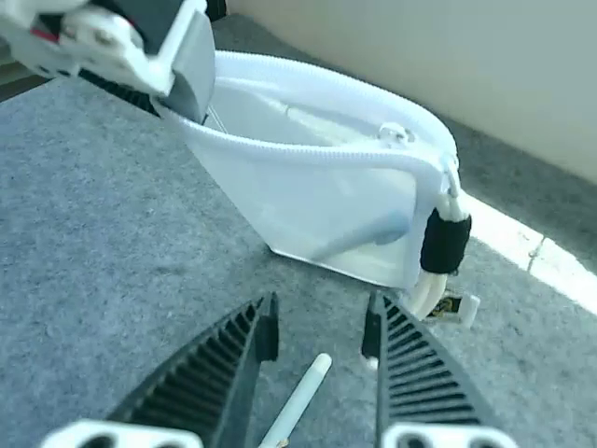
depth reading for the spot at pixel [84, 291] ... 34.1 cm.
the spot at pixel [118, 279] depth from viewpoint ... 34.9 cm.
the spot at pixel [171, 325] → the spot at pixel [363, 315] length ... 14.7 cm.
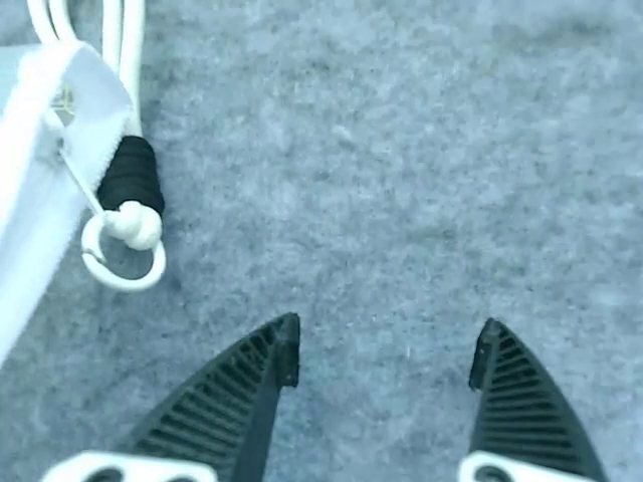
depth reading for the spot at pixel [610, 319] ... 12.6 cm.
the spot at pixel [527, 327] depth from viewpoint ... 12.9 cm.
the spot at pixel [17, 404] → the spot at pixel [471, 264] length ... 15.1 cm.
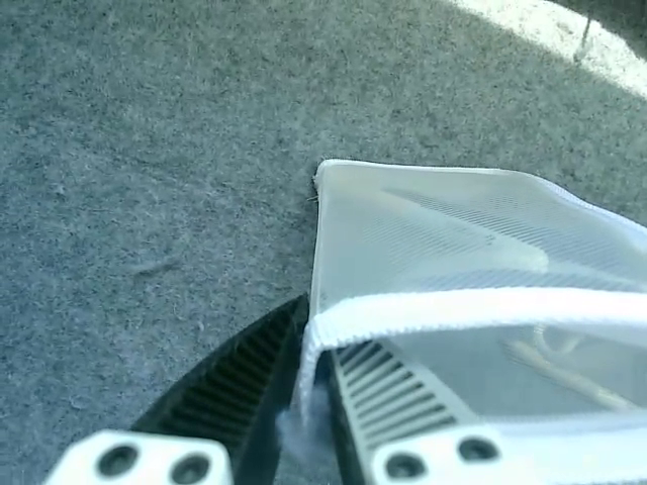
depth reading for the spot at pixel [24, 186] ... 28.3 cm.
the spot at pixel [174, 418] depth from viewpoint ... 8.7 cm.
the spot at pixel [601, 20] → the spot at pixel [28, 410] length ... 44.9 cm.
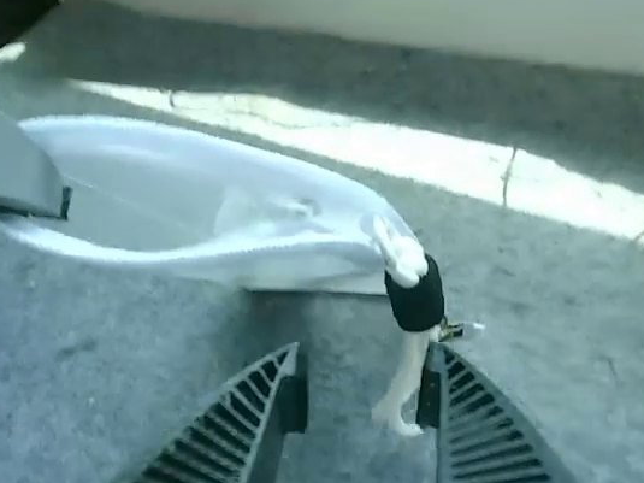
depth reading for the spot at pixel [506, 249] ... 33.8 cm.
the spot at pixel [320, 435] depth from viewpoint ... 29.2 cm.
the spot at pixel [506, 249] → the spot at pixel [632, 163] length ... 11.0 cm.
